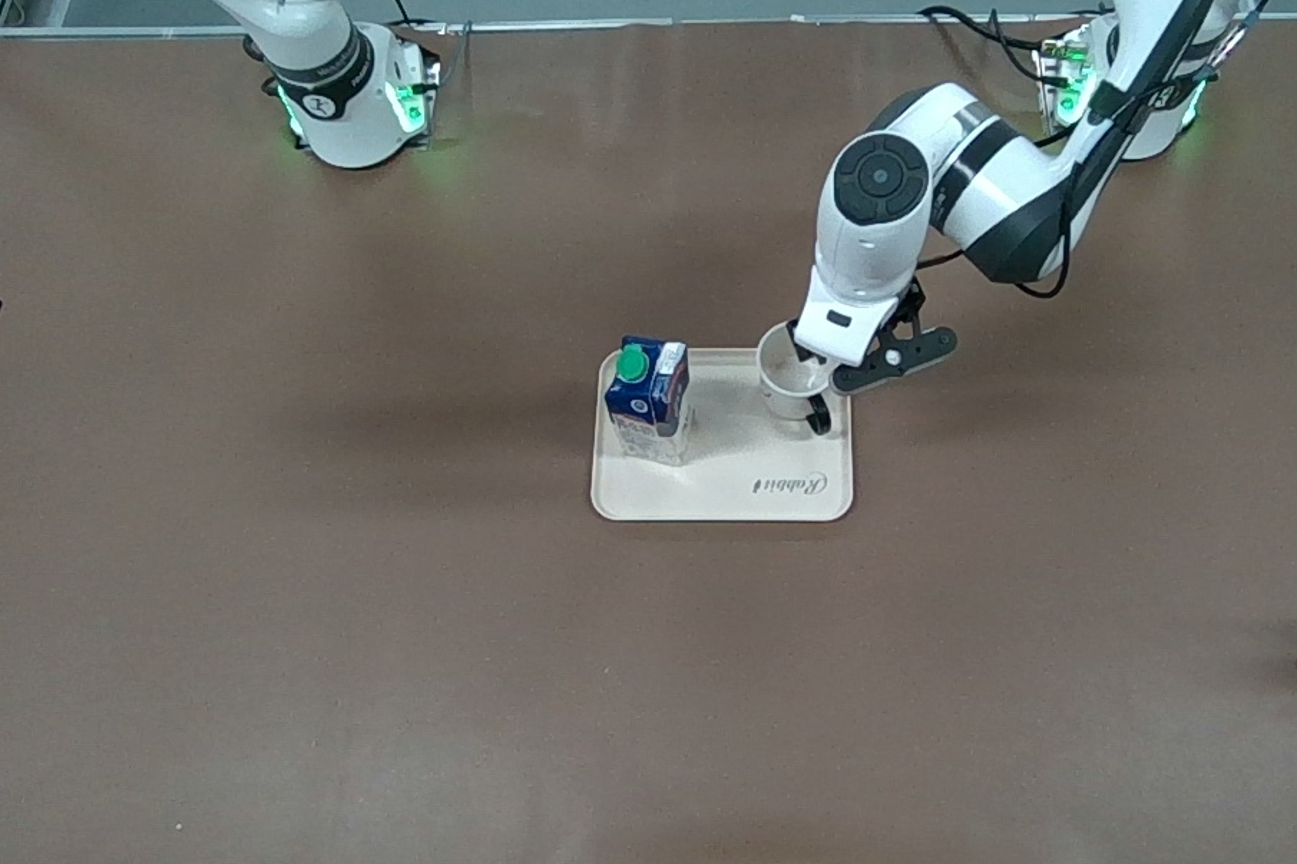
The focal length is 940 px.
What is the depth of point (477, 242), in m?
1.240
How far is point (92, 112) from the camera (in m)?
1.330
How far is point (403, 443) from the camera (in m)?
1.148
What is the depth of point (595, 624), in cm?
106.1
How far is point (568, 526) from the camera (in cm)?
110.5
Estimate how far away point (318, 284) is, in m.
1.225
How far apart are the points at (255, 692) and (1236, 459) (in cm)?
115.3
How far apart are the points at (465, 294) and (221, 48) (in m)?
0.562
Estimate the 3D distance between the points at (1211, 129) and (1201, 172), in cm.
6.9
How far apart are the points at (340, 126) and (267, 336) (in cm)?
28.2
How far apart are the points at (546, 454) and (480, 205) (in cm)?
37.3
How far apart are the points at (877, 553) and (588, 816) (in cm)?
42.3
